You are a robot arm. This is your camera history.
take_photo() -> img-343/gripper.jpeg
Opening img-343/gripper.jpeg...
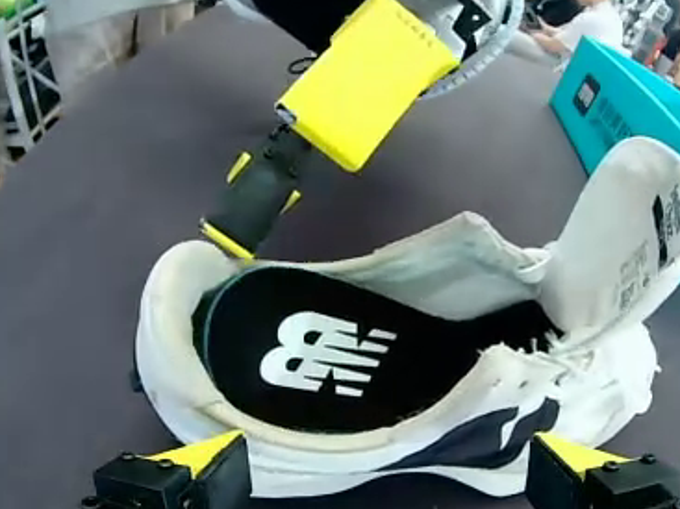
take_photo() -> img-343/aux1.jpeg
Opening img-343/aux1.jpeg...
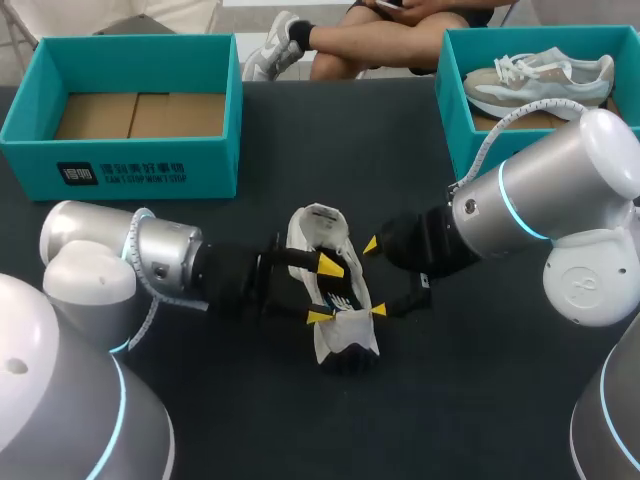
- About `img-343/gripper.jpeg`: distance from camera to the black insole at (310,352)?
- 0.137m
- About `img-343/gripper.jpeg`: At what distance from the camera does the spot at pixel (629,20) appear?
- 2.823m
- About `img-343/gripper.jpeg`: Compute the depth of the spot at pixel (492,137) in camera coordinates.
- 0.419m
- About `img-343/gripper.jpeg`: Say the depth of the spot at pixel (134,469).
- 0.069m
